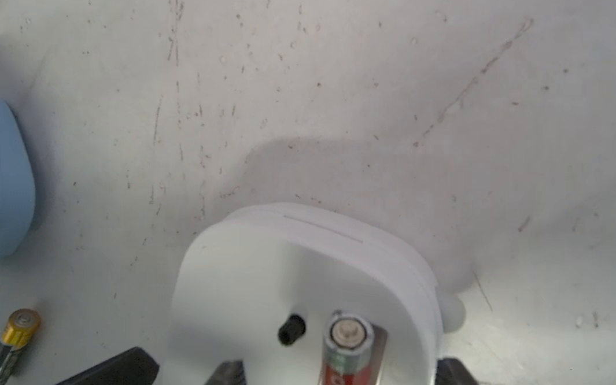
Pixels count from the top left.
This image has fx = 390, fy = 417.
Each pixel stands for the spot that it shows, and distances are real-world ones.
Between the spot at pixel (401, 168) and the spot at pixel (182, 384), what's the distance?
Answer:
10.5 centimetres
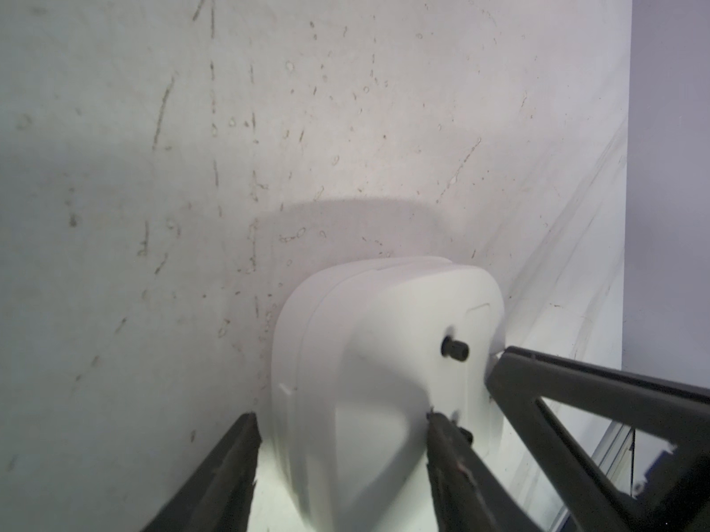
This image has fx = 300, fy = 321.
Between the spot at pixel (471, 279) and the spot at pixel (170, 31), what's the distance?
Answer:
11.8 centimetres
